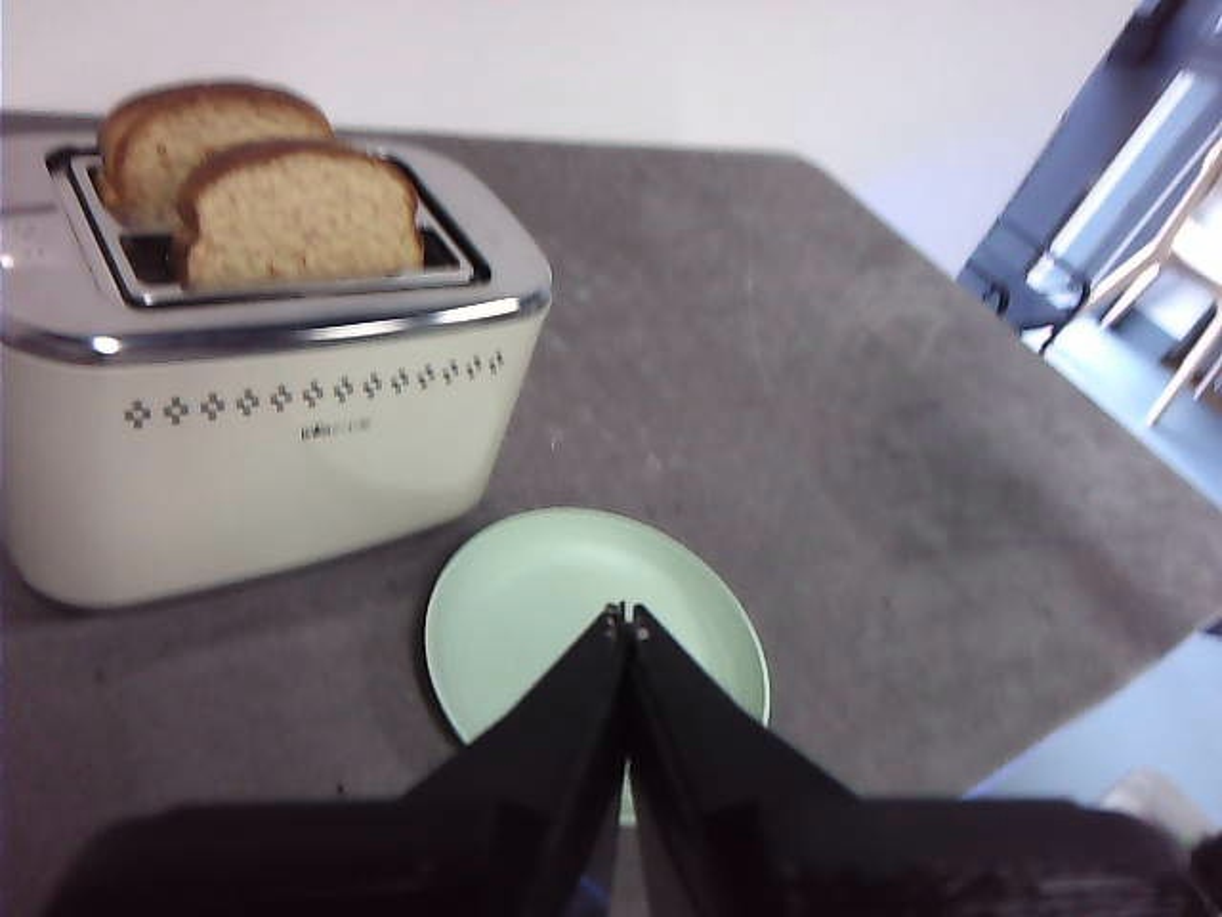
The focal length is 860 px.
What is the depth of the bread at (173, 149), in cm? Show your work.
Actual span ≈ 8.9 cm
Edge pixels: (100, 190), (280, 90)
Span in the image = √((280 - 100)² + (190 - 90)²) = 206 px
Depth = focal length × actual span / span in the image = 860 × 8.9 / 206 = 37.2 cm
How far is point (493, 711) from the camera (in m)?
0.46
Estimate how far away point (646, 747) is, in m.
0.10
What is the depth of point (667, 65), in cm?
102.3
